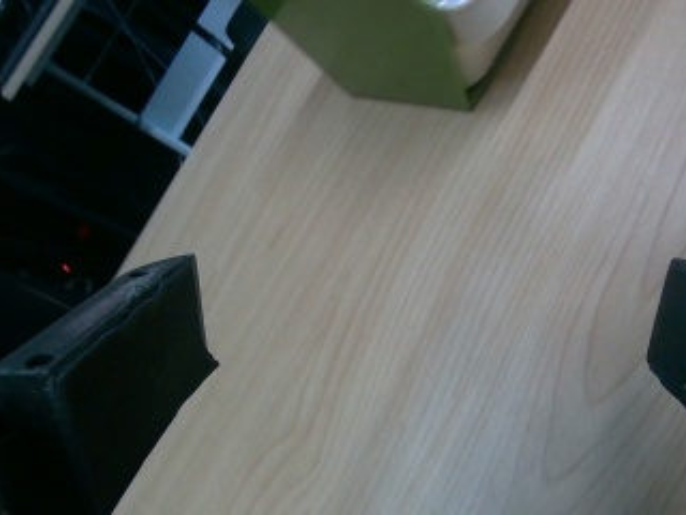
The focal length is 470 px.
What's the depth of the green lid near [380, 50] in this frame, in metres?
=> Its depth is about 0.229 metres.
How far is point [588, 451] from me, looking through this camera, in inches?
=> That's 5.4 inches.
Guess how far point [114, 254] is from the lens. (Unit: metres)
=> 1.856 metres or so.
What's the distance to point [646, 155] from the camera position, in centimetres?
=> Its depth is about 16.1 centimetres.
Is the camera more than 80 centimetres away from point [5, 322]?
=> Yes.
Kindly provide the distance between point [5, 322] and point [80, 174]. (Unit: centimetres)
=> Roughly 67.8 centimetres.
